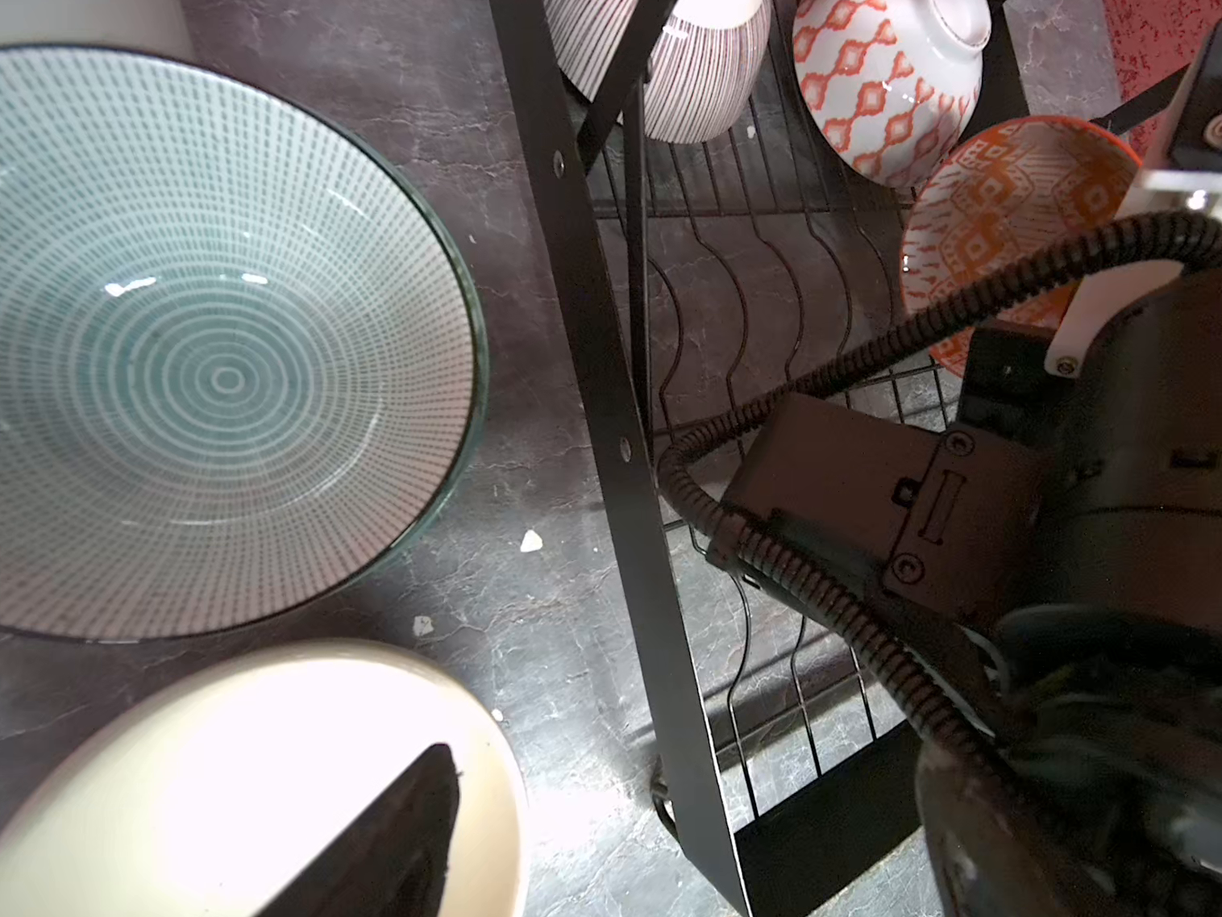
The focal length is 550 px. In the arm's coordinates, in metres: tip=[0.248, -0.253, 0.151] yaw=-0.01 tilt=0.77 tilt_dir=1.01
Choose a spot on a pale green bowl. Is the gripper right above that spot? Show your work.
Pale green bowl: at (172, 340)
Where the gripper would land: (522, 651)
Error right in the image ≈ -0.104 m
Error up in the image ≈ 0.088 m
Image right, in the arm's axes = (cos(yaw), sin(yaw)) = (cos(-0.01), sin(-0.01)) = (1.000, -0.010)
Image up, in the arm's axes = (-sin(yaw), cos(yaw)) = (0.010, 1.000)
Move = error right × image right + error up × image up = -0.104 × (1.000, -0.010) + 0.088 × (0.010, 1.000) = (-0.103, 0.089) m
Goal = tip + move = (0.248, -0.253) + (-0.103, 0.089) = (0.145, -0.164) m
Length of the move = √((-0.103)² + 0.089²) = 0.136 m
Lined up (within 0.02 m)? 0.136 ≥ 0.02, so no
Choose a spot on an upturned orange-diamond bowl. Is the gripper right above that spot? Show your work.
Upturned orange-diamond bowl: at (882, 77)
Where the gripper would land: (522, 651)
Error right in the image ≈ 0.144 m
Error up in the image ≈ 0.244 m
Image right, in the arm's axes = (cos(yaw), sin(yaw)) = (cos(-0.01), sin(-0.01)) = (1.000, -0.010)
Image up, in the arm's axes = (-sin(yaw), cos(yaw)) = (0.010, 1.000)
Move = error right × image right + error up × image up = 0.144 × (1.000, -0.010) + 0.244 × (0.010, 1.000) = (0.146, 0.243) m
Goal = tip + move = (0.248, -0.253) + (0.146, 0.243) = (0.394, -0.010) m
Length of the move = √(0.146² + 0.243²) = 0.283 m
Lined up (within 0.02 m)? 0.283 ≥ 0.02, so no
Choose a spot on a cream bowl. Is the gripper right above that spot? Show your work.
Cream bowl: at (212, 798)
Where the gripper would land: (522, 651)
Error right in the image ≈ -0.095 m
Error up in the image ≈ -0.036 m
Image right, in the arm's axes = (cos(yaw), sin(yaw)) = (cos(-0.01), sin(-0.01)) = (1.000, -0.010)
Image up, in the arm's axes = (-sin(yaw), cos(yaw)) = (0.010, 1.000)
Move = error right × image right + error up × image up = -0.095 × (1.000, -0.010) + (-0.036) × (0.010, 1.000) = (-0.095, -0.035) m
Goal = tip + move = (0.248, -0.253) + (-0.095, -0.035) = (0.153, -0.288) m
Length of the move = √((-0.095)² + (-0.035)²) = 0.101 m
Lined up (within 0.02 m)? 0.101 ≥ 0.02, so no
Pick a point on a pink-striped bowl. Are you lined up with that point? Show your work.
Pink-striped bowl: at (697, 70)
Where the gripper would land: (522, 651)
Error right in the image ≈ 0.055 m
Error up in the image ≈ 0.230 m
Image right, in the arm's axes = (cos(yaw), sin(yaw)) = (cos(-0.01), sin(-0.01)) = (1.000, -0.010)
Image up, in the arm's axes = (-sin(yaw), cos(yaw)) = (0.010, 1.000)
Move = error right × image right + error up × image up = 0.055 × (1.000, -0.010) + 0.230 × (0.010, 1.000) = (0.057, 0.229) m
Goal = tip + move = (0.248, -0.253) + (0.057, 0.229) = (0.305, -0.024) m
Length of the move = √(0.057² + 0.229²) = 0.236 m
Lined up (within 0.02 m)? 0.236 ≥ 0.02, so no
